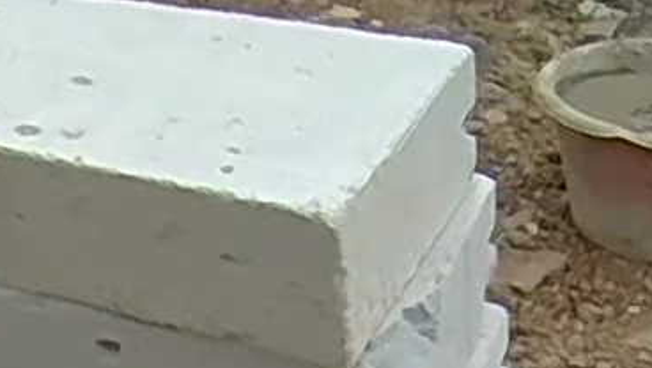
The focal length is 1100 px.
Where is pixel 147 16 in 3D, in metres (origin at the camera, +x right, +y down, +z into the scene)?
(-0.121, -0.114, 0.751)

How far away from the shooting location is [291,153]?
1.891 feet

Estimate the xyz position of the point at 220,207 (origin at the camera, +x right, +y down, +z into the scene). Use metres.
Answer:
(-0.053, 0.012, 0.554)

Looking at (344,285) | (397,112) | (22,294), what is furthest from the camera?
(22,294)

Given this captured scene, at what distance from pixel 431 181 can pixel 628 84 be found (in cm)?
79.2

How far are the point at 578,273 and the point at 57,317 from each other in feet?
2.606

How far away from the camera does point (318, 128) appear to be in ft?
1.977

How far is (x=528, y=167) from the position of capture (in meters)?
1.571

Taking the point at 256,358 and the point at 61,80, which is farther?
the point at 61,80

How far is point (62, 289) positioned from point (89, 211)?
7.2cm

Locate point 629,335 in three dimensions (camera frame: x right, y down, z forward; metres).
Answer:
(0.336, 0.167, 1.208)

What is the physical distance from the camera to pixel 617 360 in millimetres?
1177

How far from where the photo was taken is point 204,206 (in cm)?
55.8

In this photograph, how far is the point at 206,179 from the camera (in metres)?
0.561

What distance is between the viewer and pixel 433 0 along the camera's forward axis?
7.041ft

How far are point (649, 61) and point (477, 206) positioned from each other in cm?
78.1

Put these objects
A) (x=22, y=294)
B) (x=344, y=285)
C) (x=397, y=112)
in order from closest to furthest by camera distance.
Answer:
(x=344, y=285)
(x=397, y=112)
(x=22, y=294)

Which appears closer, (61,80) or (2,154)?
(2,154)

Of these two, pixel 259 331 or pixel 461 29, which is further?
pixel 461 29

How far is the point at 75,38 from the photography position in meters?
0.721

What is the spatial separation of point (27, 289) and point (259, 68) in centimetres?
19.2

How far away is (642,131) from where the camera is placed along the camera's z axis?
121.0 centimetres

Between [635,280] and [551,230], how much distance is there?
135 millimetres
